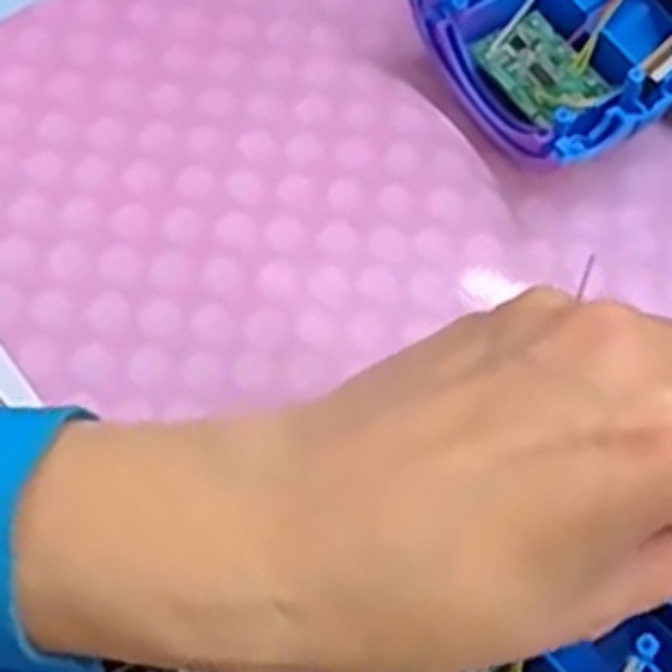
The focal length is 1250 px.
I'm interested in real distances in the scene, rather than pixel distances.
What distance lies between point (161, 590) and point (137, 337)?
15.7 centimetres

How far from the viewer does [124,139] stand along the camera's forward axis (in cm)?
41.8

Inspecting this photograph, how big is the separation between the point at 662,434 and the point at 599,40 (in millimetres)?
211

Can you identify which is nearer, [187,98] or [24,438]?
[24,438]

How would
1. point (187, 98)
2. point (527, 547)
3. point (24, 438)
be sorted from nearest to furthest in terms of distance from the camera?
point (527, 547)
point (24, 438)
point (187, 98)

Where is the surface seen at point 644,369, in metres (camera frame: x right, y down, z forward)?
(0.059, 0.006, 0.235)

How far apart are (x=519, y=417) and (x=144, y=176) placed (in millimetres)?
209

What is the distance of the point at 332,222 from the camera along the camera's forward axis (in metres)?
0.40

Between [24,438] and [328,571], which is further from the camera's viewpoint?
[24,438]

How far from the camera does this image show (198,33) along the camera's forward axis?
436mm

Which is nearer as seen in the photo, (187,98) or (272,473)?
(272,473)

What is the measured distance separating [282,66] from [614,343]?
0.23m

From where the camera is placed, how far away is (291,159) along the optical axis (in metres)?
0.41

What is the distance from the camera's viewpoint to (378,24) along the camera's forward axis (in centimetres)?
43.8

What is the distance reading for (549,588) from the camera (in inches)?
9.46

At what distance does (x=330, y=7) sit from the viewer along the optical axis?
1.447 ft

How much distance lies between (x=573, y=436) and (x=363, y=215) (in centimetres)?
18.4

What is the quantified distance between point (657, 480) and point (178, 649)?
0.09 m

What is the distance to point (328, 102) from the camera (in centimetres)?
42.6

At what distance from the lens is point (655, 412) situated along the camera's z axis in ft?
0.76

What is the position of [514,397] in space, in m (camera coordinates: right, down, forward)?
(0.034, 0.012, 0.241)

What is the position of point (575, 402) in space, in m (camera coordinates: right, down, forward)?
(0.045, 0.012, 0.236)

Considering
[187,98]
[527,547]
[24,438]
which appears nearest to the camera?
[527,547]
